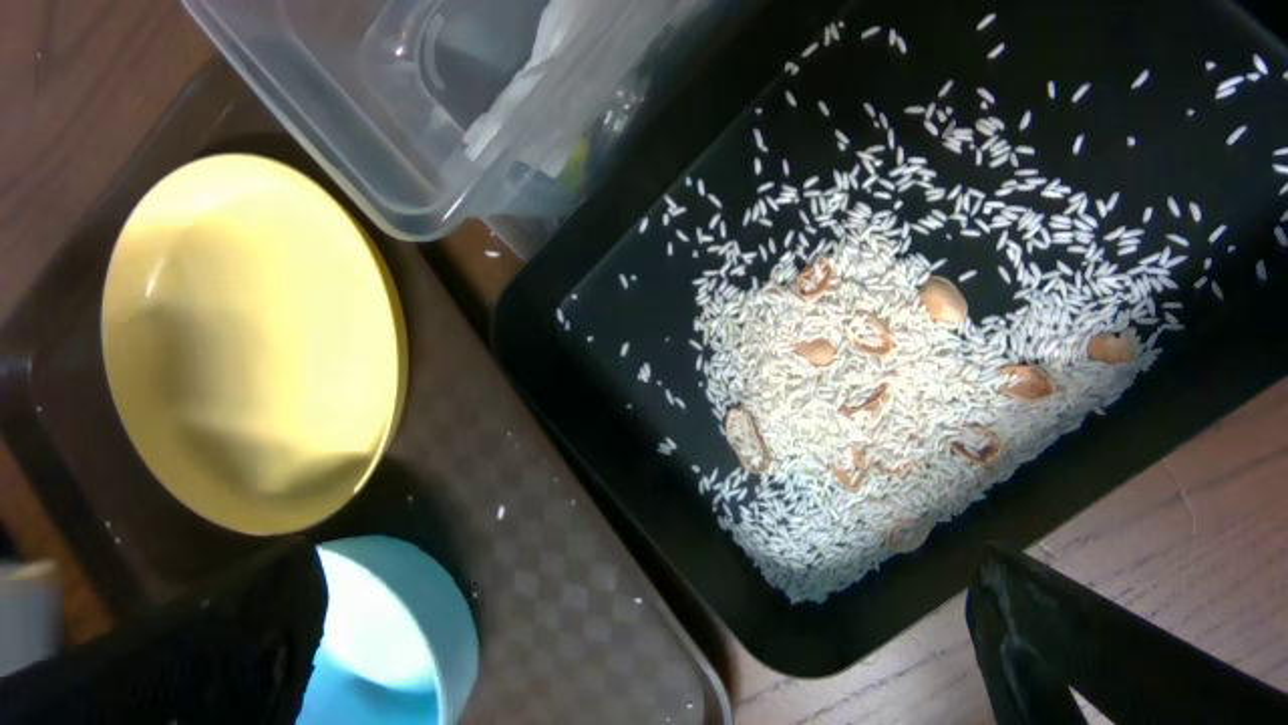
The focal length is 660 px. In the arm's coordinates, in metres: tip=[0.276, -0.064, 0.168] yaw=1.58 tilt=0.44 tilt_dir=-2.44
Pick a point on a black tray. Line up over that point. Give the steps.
Black tray: pixel (1222, 363)
Where the gripper would land: (766, 408)
Error right in the picture ≈ 0.147 m
Error up in the picture ≈ 0.023 m
Picture right, in the arm's axes = (cos(yaw), sin(yaw)) = (cos(1.58), sin(1.58)) = (-0.009, 1.000)
Picture up, in the arm's axes = (-sin(yaw), cos(yaw)) = (-1.000, -0.009)
Move = error right · picture right + error up · picture up = 0.147 · (-0.009, 1.000) + 0.023 · (-1.000, -0.009) = (-0.024, 0.147) m
Target = tip + move = (0.276, -0.064) + (-0.024, 0.147) = (0.252, 0.083) m
Length of the move = √((-0.024)² + 0.147²) = 0.149 m
Lined up to begin with (within 0.02 m)? 0.149 ≥ 0.02, so no
